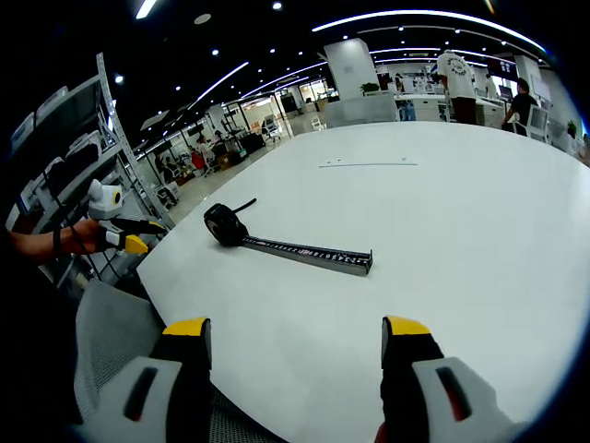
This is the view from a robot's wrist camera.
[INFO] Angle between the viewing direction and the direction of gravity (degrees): 57°
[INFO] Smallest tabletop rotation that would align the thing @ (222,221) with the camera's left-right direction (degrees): 30°
